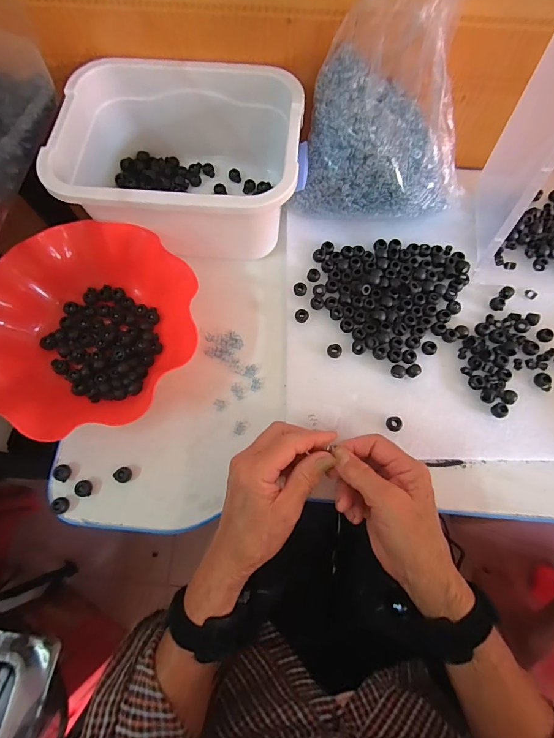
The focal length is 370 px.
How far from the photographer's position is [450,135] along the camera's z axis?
400 millimetres

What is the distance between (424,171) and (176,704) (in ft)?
1.793

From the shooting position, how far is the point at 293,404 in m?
0.398

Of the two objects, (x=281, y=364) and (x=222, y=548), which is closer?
(x=222, y=548)

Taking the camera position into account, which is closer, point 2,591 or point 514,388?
point 514,388

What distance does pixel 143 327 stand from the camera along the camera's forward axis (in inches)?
16.53

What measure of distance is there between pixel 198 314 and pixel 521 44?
438 millimetres

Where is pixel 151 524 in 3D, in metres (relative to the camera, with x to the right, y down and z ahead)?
(-0.125, 0.154, 0.373)

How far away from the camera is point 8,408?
1.147 feet

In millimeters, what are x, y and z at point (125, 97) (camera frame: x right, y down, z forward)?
(-176, -316, 420)

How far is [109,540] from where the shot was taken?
39.45 inches

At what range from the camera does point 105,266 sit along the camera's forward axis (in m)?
0.422

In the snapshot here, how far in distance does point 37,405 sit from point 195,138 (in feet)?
1.233

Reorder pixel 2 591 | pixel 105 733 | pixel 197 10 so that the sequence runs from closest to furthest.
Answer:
pixel 105 733 → pixel 197 10 → pixel 2 591

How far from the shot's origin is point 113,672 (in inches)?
13.04

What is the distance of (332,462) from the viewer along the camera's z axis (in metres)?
0.324

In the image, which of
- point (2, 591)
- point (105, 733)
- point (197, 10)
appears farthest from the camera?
point (2, 591)

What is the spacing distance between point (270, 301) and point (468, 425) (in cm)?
25.7

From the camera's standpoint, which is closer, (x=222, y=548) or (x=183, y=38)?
(x=222, y=548)

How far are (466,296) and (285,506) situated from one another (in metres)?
0.314

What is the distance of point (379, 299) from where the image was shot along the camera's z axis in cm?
41.8

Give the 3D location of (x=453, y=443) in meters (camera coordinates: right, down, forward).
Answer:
(0.183, 0.077, 0.385)

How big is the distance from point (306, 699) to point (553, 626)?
699 millimetres
